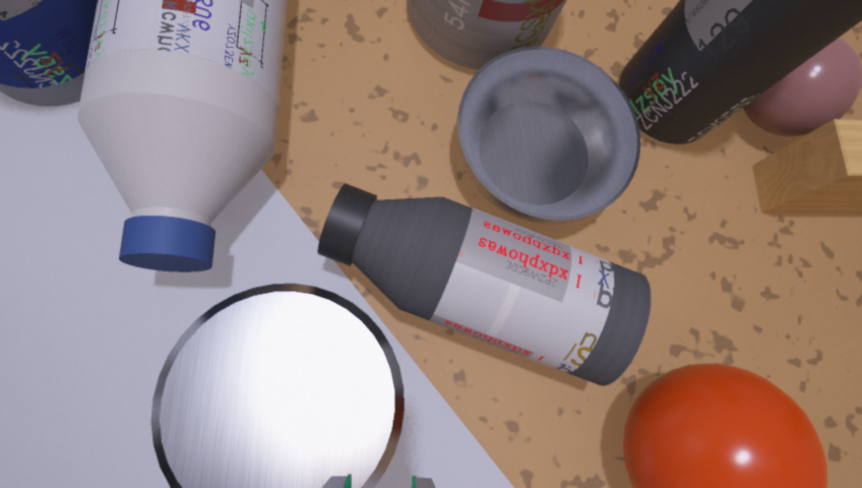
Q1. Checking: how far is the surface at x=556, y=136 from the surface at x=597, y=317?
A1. 0.10 m.

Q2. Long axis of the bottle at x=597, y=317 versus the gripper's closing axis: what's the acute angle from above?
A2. 18°.

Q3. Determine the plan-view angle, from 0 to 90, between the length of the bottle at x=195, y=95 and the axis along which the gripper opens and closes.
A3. 89°.

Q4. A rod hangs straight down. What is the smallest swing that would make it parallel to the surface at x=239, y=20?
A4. 47°.

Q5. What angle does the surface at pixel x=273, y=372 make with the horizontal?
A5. 0°.

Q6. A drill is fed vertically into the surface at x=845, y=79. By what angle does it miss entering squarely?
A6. 25°.

